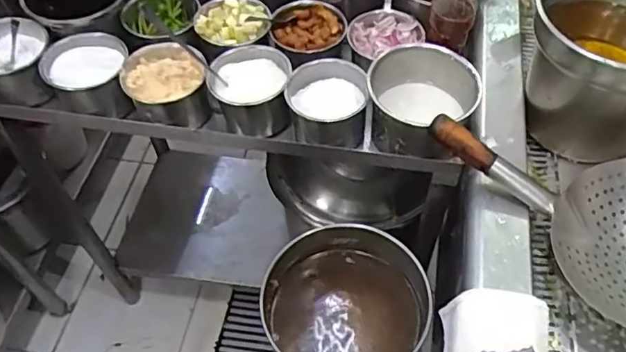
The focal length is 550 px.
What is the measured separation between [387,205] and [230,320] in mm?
625

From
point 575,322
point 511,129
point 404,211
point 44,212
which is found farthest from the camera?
point 44,212

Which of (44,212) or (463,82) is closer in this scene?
(463,82)

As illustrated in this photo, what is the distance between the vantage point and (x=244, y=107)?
809mm

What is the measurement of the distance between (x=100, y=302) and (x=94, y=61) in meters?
0.87

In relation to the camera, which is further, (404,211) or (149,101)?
(404,211)

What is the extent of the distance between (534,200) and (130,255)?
1037 millimetres

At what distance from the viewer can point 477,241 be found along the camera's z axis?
2.241 ft

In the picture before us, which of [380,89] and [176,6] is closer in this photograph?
[380,89]

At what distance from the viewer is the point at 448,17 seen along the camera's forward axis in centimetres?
80.1

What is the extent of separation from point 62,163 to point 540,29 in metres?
1.23

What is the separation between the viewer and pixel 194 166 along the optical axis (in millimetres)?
1603

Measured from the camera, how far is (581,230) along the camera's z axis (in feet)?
2.26

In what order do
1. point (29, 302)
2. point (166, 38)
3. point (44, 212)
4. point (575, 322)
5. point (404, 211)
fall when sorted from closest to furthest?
point (575, 322) → point (166, 38) → point (404, 211) → point (44, 212) → point (29, 302)

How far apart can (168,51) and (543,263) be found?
24.51 inches

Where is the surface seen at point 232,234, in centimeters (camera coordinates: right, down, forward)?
(-20.1, 14.8, 143.0)

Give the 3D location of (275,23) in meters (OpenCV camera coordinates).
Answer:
(-0.059, -0.242, 0.891)

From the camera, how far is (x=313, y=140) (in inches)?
31.46

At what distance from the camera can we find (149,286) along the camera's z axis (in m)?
1.53

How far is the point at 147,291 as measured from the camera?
1536 millimetres

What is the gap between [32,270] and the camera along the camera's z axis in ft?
4.56

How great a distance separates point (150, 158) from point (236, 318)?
61.6 cm

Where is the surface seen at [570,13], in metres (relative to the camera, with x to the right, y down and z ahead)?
(0.369, -0.233, 0.765)
